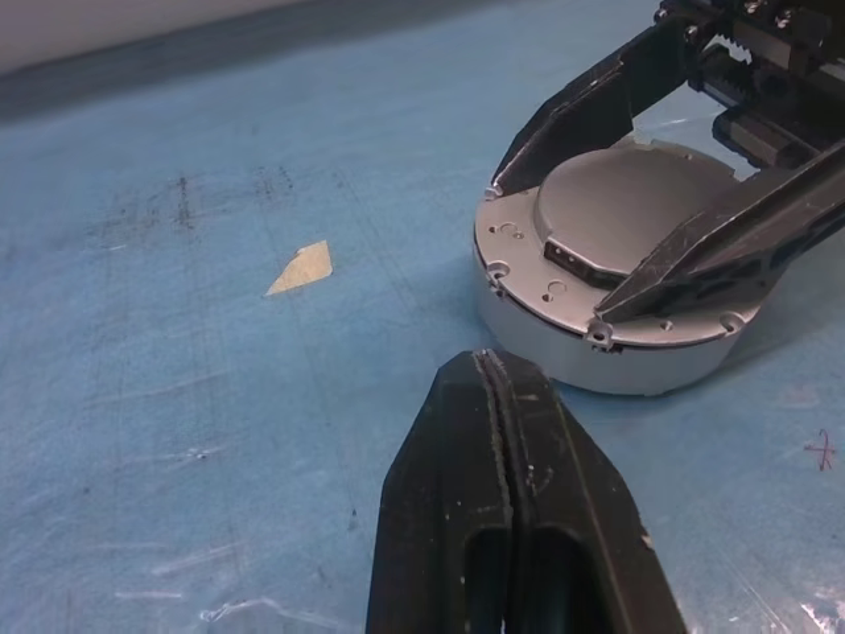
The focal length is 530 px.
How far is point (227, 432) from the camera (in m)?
0.16
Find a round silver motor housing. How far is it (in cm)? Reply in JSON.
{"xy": [556, 243], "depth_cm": 15.5}
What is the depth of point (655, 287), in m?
0.14
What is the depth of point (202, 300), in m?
0.21
